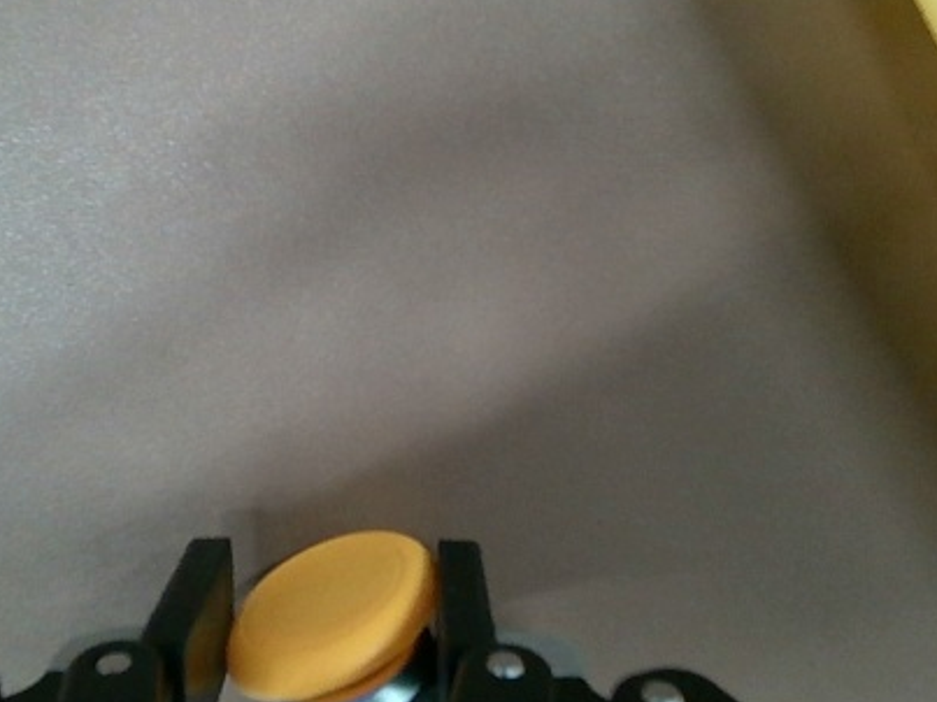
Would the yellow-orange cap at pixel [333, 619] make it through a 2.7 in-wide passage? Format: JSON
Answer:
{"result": true}
